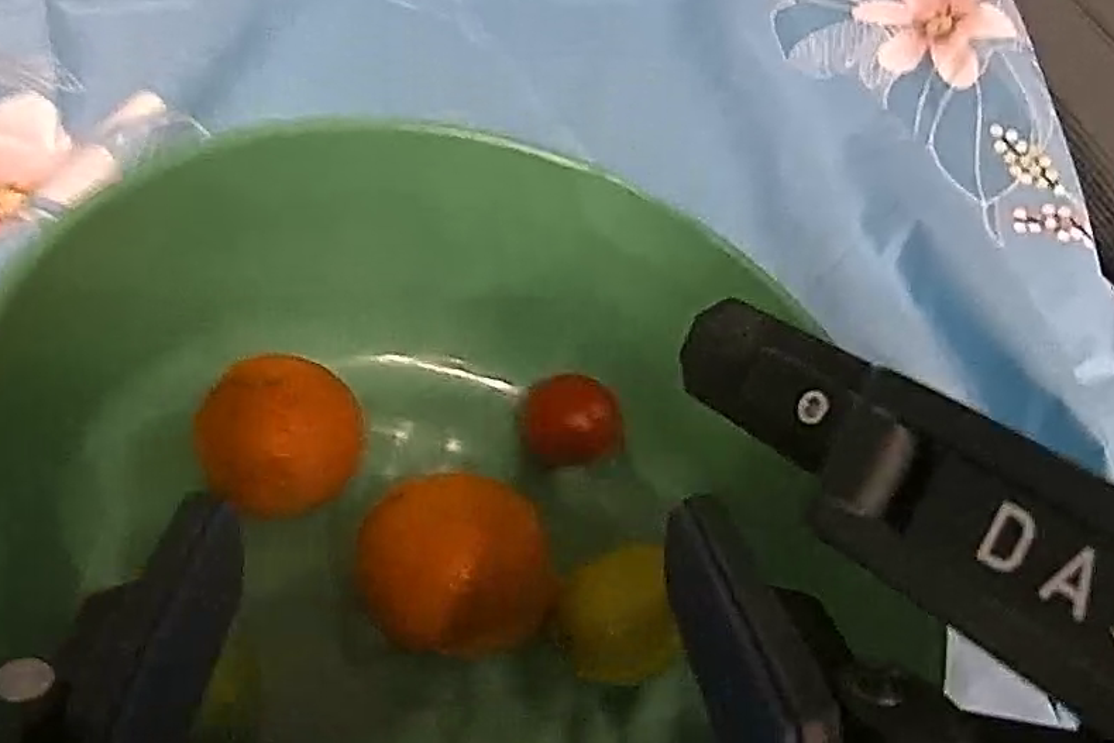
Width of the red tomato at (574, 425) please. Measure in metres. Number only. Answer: 0.03
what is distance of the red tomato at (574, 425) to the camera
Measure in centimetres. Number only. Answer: 22
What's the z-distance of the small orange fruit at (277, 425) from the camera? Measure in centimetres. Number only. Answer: 19
